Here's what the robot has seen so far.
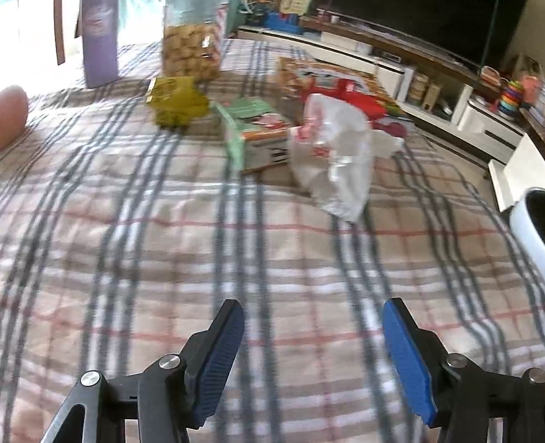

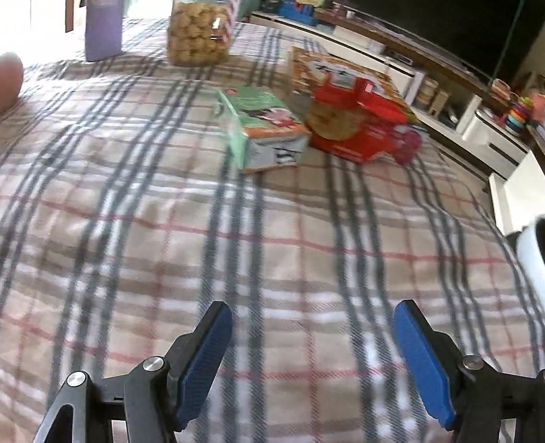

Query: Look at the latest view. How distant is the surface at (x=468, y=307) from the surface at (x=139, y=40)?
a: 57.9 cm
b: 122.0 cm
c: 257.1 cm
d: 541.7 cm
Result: a
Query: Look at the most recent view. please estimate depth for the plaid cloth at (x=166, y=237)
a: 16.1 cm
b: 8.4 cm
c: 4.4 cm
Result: a
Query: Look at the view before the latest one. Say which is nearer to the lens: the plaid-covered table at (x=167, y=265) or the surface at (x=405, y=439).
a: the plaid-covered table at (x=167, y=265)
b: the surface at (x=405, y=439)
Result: b
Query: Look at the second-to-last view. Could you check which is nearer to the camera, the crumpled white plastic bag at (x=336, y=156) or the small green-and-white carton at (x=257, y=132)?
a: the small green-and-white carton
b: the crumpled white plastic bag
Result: b
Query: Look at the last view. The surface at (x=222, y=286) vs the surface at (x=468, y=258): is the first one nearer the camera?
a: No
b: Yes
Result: b
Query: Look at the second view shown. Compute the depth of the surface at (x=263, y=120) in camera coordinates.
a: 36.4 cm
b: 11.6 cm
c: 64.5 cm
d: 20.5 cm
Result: d
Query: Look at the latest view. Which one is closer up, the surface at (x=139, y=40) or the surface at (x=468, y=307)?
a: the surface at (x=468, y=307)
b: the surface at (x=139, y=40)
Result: a
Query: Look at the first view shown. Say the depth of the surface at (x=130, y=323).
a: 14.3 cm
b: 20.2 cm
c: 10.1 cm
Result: a
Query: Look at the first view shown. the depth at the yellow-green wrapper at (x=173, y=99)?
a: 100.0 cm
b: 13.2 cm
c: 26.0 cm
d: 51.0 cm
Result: c
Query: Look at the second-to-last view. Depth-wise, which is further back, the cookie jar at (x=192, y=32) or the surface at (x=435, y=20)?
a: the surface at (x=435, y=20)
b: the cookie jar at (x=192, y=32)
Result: a
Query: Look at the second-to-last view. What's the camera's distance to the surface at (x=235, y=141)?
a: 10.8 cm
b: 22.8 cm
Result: b
